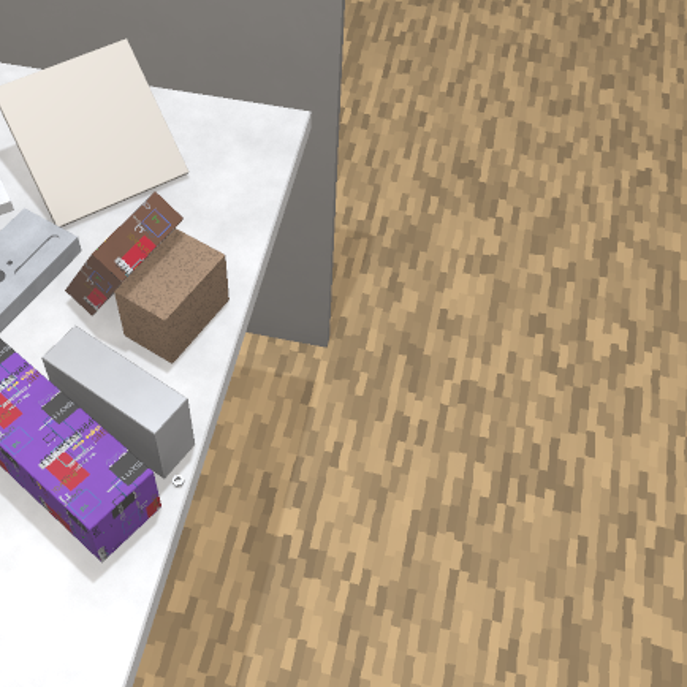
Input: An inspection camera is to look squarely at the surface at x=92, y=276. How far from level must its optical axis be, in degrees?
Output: 0
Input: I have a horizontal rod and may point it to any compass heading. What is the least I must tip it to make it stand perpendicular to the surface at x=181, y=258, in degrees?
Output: 90
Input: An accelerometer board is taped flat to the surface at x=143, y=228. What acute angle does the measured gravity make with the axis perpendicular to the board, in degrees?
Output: 30
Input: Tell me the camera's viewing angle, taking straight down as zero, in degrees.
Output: 35
